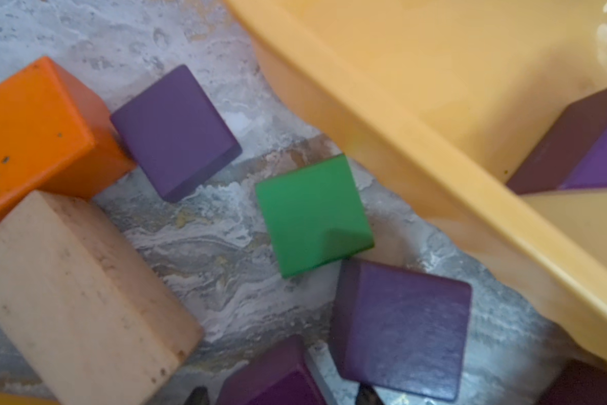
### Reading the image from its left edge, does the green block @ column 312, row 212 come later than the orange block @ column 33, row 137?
yes

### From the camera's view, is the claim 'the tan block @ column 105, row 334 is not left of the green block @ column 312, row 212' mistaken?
yes

